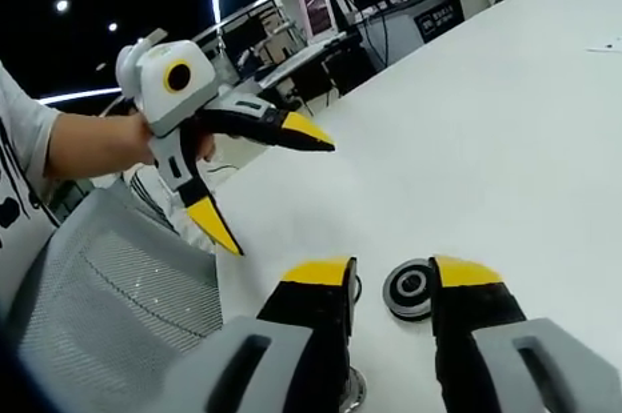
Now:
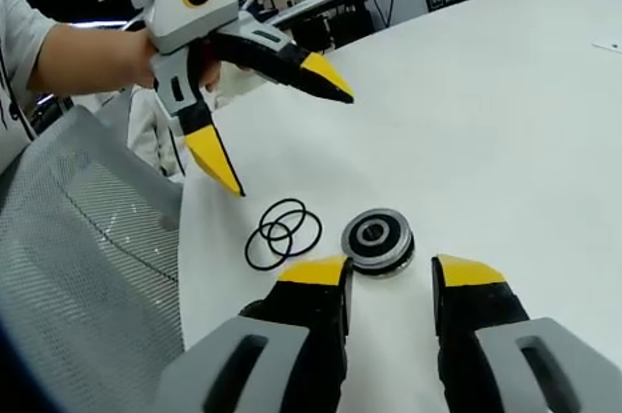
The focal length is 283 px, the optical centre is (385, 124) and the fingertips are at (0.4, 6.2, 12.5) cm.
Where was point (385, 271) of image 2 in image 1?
[423, 318]
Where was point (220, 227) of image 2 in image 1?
[239, 289]
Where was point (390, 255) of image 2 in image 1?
[427, 303]
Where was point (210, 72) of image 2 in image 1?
[205, 145]
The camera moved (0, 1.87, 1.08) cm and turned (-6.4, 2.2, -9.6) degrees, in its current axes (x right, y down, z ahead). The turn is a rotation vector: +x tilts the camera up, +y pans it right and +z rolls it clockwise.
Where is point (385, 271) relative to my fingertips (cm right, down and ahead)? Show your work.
In image 1: (423, 318)
Lens distortion: too large to triangulate
Depth by eye ~ 14.3 cm
Right of the camera ~ 0.0 cm
Down from the camera ~ 8.2 cm
From the fingertips = (right, down, depth) - fingertips = (0.0, 8.2, 14.3) - (0.4, 6.2, 12.5) = (-0.4, 2.0, 1.8) cm
Between the fingers? no
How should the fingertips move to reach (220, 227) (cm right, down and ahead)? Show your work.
In image 1: (239, 289)
Lens distortion: too large to triangulate
Depth by eye ~ 21.5 cm
Right of the camera ~ -15.0 cm
Down from the camera ~ 9.4 cm
From the fingertips = (right, down, depth) - fingertips = (-15.0, 9.4, 21.5) - (0.4, 6.2, 12.5) = (-15.4, 3.2, 9.0) cm
Between the fingers? no
